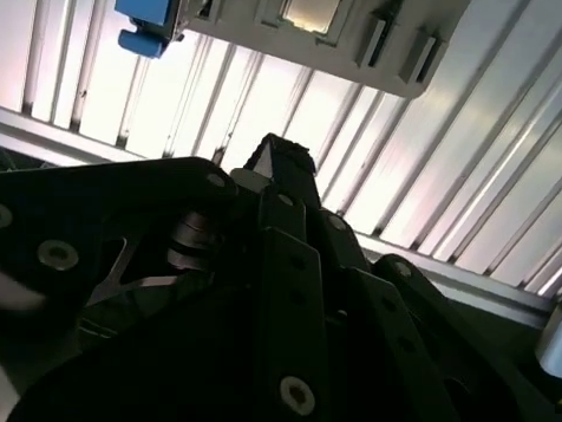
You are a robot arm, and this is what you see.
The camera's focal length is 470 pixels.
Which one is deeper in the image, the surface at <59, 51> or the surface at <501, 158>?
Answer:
surface at <501, 158>
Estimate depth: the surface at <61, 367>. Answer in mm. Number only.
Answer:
63
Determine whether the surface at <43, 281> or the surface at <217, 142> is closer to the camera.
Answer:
surface at <43, 281>
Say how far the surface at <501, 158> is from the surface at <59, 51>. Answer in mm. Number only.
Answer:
364
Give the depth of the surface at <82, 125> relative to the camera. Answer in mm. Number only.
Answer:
374
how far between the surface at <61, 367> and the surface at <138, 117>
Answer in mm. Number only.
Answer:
335
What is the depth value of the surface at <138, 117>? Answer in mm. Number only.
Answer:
371
